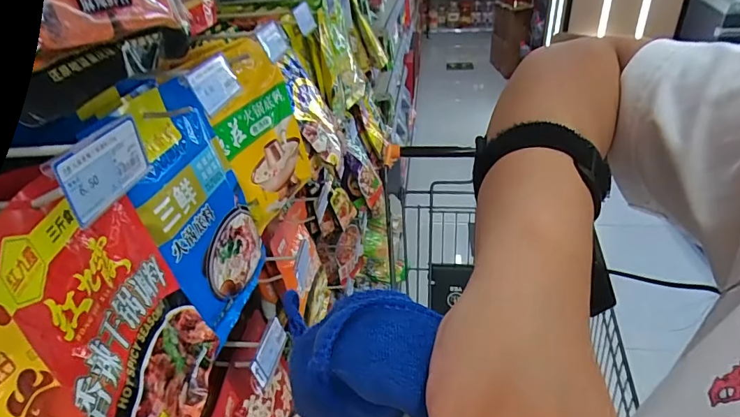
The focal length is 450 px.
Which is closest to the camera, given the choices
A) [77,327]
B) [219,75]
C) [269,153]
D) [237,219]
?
[77,327]

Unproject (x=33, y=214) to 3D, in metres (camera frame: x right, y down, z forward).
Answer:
(-0.225, 0.004, 0.302)

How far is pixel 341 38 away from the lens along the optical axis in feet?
4.342

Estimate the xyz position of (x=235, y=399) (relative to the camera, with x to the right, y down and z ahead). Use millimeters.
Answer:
(-186, 264, 628)

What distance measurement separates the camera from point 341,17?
129.9cm

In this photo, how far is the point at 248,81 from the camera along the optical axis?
0.634m

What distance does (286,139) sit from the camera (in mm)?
705

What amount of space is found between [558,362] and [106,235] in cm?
36.3

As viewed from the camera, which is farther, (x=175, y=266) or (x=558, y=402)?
(x=175, y=266)

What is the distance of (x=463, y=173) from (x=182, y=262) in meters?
0.760

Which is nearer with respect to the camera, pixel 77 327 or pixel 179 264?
pixel 77 327

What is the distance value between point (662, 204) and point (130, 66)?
1.272 feet

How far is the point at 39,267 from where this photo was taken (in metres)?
0.300

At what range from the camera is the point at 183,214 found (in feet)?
1.576

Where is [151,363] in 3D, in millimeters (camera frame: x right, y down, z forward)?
(-186, 132, 387)

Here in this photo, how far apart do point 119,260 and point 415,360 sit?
1.031 feet

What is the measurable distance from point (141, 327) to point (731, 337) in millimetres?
402

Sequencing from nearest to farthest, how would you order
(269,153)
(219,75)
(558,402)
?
1. (558,402)
2. (219,75)
3. (269,153)

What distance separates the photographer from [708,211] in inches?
9.35

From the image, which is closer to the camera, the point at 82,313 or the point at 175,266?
the point at 82,313

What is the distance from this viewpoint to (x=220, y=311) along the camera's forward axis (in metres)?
0.526

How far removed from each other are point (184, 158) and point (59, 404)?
284 mm

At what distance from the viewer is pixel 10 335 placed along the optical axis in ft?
0.819
